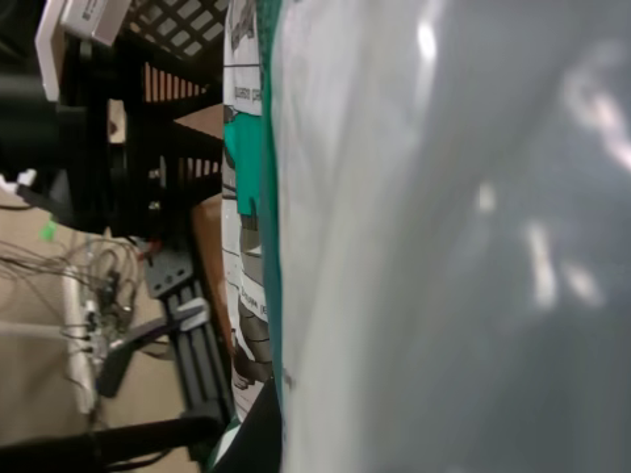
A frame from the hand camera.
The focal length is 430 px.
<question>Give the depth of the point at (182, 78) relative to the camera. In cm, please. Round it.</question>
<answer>30 cm</answer>
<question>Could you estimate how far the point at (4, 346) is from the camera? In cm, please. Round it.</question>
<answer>170 cm</answer>
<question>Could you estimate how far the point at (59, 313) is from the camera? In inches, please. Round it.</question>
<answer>61 in</answer>
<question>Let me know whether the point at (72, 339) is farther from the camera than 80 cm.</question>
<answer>Yes</answer>
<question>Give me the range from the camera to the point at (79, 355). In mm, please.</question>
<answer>1485 mm</answer>
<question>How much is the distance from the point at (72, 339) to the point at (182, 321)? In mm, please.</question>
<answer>1327 mm</answer>
